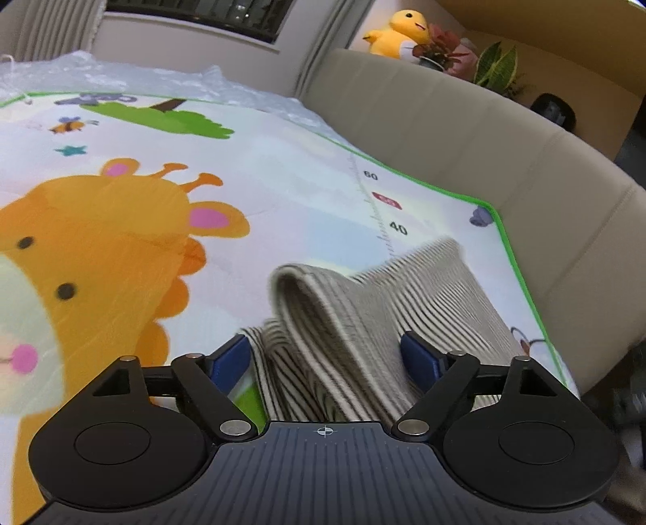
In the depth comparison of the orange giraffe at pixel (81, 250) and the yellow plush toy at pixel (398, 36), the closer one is the orange giraffe.
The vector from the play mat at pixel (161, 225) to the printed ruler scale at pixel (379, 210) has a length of 0.32 meters.
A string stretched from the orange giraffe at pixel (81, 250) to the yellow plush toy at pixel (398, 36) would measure 1.34 meters.
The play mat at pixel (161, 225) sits 0.20 meters from the camera.
